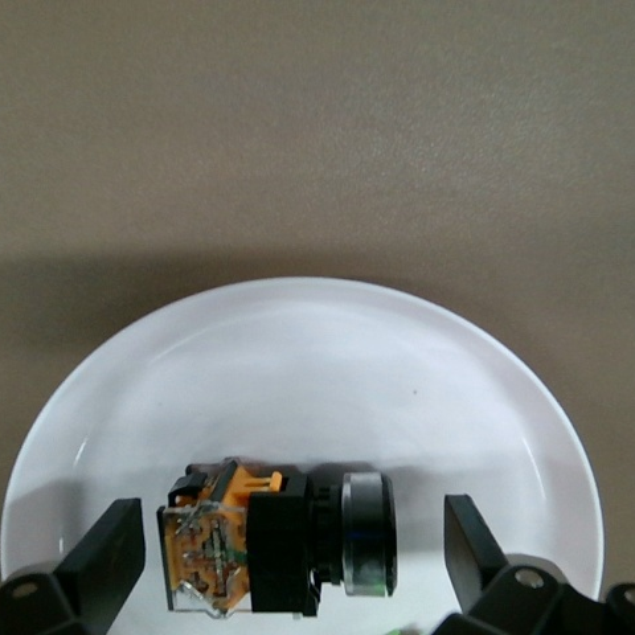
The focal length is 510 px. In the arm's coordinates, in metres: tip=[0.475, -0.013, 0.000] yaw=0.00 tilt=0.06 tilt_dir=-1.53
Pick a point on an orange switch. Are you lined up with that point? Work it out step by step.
Orange switch: at (278, 540)
Where the gripper would land: (293, 505)
Offset right in the image ≈ -0.003 m
Offset up in the image ≈ 0.004 m
Image right, in the arm's axes = (cos(yaw), sin(yaw)) = (cos(0.00), sin(0.00)) = (1.000, 0.000)
Image up, in the arm's axes = (-sin(yaw), cos(yaw)) = (0.000, 1.000)
Move = offset right × image right + offset up × image up = -0.003 × (1.000, 0.000) + 0.004 × (0.000, 1.000) = (-0.003, 0.004) m
Target = tip + move = (0.475, -0.013) + (-0.003, 0.004) = (0.472, -0.009) m
Distance to move = √((-0.003)² + 0.004²) = 0.005 m
Lined up (within 0.02 m)? 0.005 < 0.02, so yes
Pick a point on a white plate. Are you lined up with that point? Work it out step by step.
White plate: at (298, 396)
Where the gripper would land: (293, 505)
Offset right in the image ≈ 0.002 m
Offset up in the image ≈ 0.035 m
Image right, in the arm's axes = (cos(yaw), sin(yaw)) = (cos(0.00), sin(0.00)) = (1.000, 0.000)
Image up, in the arm's axes = (-sin(yaw), cos(yaw)) = (0.000, 1.000)
Move = offset right × image right + offset up × image up = 0.002 × (1.000, 0.000) + 0.035 × (0.000, 1.000) = (0.002, 0.035) m
Target = tip + move = (0.475, -0.013) + (0.002, 0.035) = (0.477, 0.022) m
Distance to move = √(0.002² + 0.035²) = 0.035 m
Lined up (within 0.02 m)? 0.035 ≥ 0.02, so no
